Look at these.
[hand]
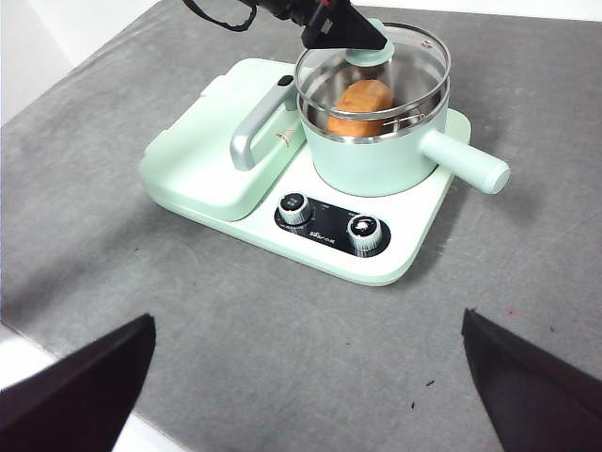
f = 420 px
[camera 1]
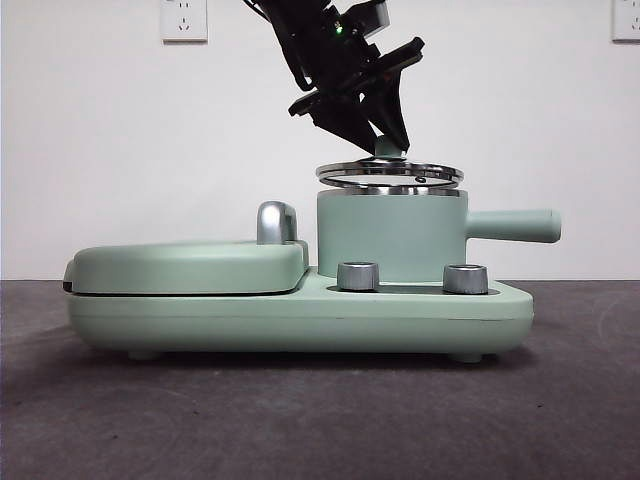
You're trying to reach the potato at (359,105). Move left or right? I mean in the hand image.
right
